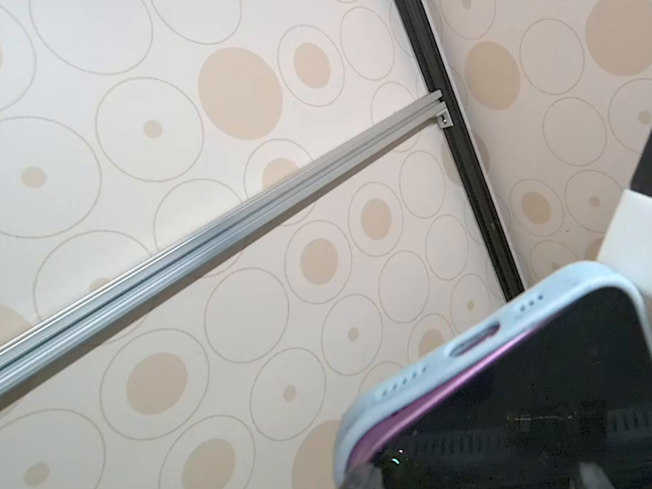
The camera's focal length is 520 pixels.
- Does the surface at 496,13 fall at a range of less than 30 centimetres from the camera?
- No.
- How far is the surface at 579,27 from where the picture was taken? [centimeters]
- 63.7 centimetres.
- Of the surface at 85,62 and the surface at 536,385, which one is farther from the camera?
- The surface at 85,62.
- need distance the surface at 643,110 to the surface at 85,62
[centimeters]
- 65.7 centimetres.
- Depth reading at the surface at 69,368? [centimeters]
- 59.2 centimetres.
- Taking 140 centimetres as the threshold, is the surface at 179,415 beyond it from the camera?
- No.
